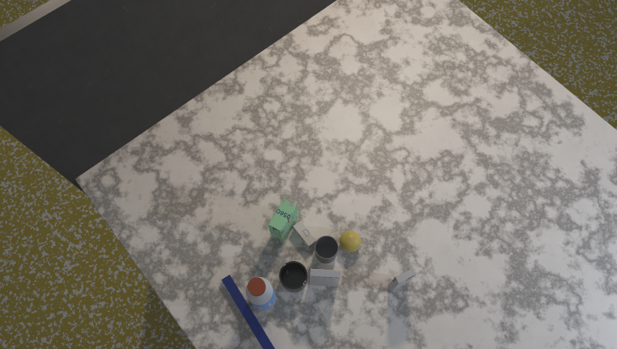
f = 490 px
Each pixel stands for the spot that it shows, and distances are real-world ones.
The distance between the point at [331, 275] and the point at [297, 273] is 4.3 inches.
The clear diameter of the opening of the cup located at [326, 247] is 1.7 inches.
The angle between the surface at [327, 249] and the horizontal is 0 deg.
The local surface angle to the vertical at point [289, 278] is 90 deg.
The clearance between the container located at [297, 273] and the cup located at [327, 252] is 1.3 inches.
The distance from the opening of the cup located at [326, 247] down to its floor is 1.9 inches.
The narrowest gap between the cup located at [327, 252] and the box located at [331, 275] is 1.1 inches.
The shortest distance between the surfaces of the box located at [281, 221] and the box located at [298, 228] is 0.2 inches.
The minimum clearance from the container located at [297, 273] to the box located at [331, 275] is 0.2 inches.
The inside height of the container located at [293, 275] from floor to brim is 1.7 inches.
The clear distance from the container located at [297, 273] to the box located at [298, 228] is 1.6 inches.
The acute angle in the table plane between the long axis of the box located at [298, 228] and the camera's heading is 37 deg.
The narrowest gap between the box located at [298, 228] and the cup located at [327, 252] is 0.2 inches.
